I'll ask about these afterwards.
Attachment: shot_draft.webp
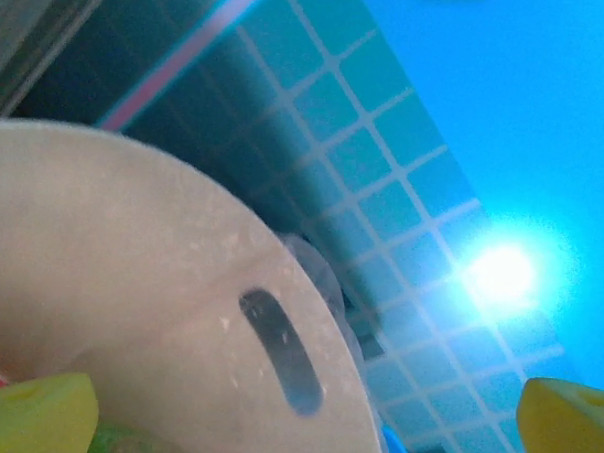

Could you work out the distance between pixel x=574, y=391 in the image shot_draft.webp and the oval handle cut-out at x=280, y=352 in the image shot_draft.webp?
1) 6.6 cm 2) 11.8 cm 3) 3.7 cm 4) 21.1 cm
4

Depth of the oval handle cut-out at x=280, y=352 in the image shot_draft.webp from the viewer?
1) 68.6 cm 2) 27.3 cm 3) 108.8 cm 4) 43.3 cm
2

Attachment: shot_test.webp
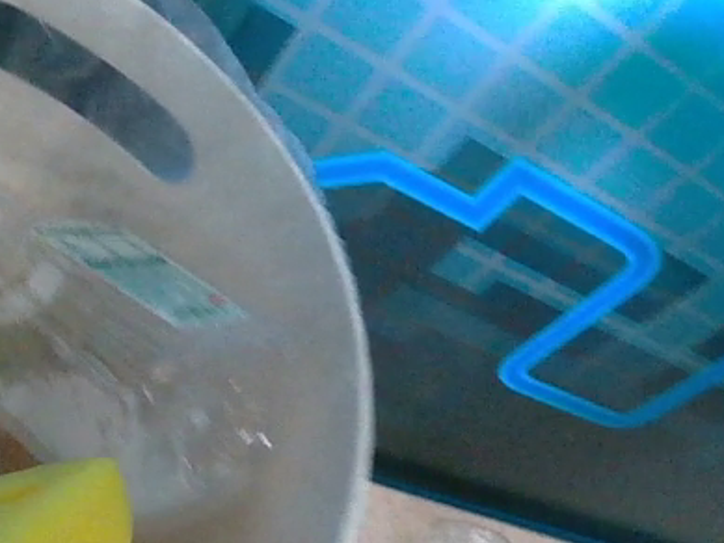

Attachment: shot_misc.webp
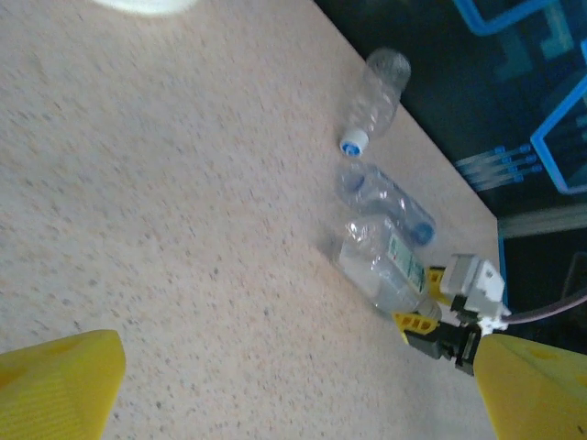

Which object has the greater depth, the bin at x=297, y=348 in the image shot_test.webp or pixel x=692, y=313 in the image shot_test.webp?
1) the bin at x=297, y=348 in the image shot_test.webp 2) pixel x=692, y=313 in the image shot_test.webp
2

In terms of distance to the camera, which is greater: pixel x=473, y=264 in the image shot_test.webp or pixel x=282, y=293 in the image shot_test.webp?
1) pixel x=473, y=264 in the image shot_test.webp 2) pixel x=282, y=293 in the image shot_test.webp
1

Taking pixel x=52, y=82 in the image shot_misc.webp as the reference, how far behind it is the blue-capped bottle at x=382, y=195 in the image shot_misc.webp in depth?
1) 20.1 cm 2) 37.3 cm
1

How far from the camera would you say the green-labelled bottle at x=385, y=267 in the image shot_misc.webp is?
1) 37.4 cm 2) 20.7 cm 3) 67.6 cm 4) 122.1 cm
1

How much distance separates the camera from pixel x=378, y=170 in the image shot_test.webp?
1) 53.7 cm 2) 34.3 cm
2

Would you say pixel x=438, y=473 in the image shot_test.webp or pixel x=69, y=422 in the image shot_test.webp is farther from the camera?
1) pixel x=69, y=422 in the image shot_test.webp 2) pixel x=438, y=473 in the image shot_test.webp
2

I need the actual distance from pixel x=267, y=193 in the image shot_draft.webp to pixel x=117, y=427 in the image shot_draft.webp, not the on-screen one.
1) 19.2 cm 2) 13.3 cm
1

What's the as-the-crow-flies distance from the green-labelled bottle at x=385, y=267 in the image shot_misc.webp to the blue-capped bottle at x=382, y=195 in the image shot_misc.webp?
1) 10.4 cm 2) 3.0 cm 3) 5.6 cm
1

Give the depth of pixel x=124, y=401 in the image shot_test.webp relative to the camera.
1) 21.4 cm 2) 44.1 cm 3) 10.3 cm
1

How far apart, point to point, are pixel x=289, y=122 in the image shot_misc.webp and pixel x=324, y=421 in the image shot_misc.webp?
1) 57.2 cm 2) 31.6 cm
2

